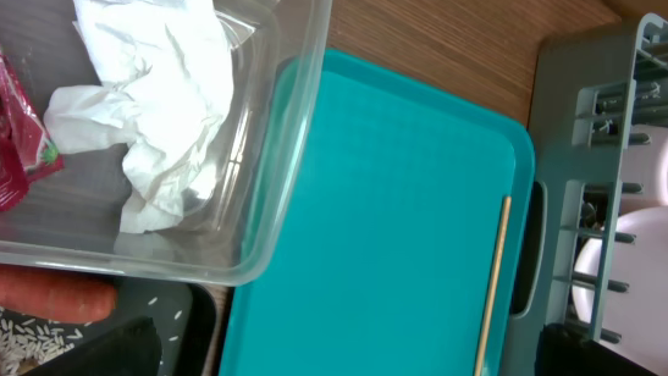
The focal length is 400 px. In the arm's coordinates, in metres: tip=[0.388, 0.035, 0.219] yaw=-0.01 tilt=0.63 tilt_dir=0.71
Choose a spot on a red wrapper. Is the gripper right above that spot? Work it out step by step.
Red wrapper: at (7, 151)
Where the gripper would land: (202, 228)
Gap right in the image ≈ -0.105 m
Gap up in the image ≈ 0.051 m
Image right, in the arm's axes = (cos(yaw), sin(yaw)) = (cos(-0.01), sin(-0.01)) = (1.000, -0.010)
Image up, in the arm's axes = (-sin(yaw), cos(yaw)) = (0.010, 1.000)
Move = gap right × image right + gap up × image up = -0.105 × (1.000, -0.010) + 0.051 × (0.010, 1.000) = (-0.104, 0.052) m
New position = tip + move = (0.388, 0.035) + (-0.104, 0.052) = (0.284, 0.087) m
Distance to move = √((-0.104)² + 0.052²) = 0.116 m
Lined up (within 0.02 m)? 0.116 ≥ 0.02, so no
